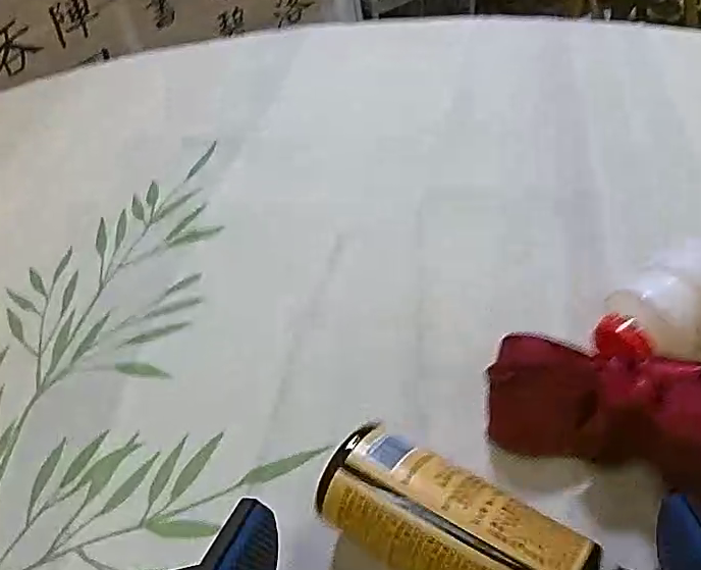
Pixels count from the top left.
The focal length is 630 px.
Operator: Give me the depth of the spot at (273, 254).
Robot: Looks like 19.4 centimetres.
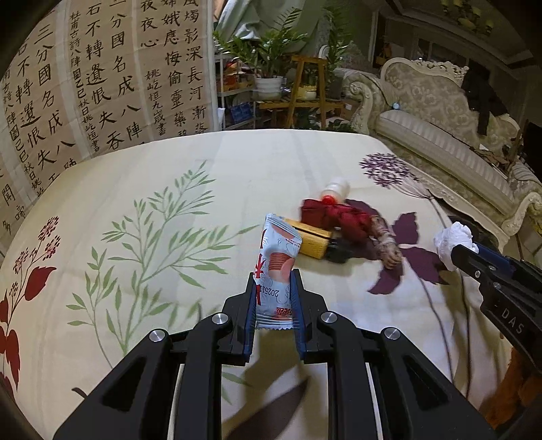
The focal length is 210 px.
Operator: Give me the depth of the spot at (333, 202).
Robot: Looks like 19.4 centimetres.
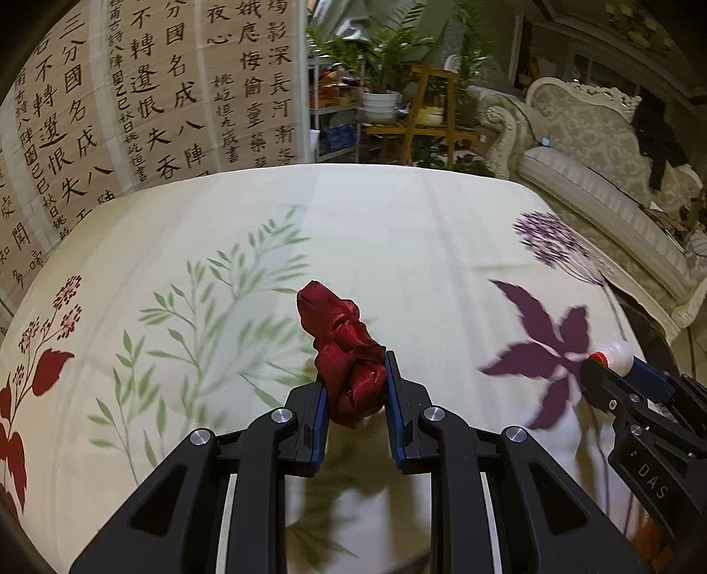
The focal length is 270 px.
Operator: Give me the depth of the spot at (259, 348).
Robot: Looks like 15.0 centimetres.
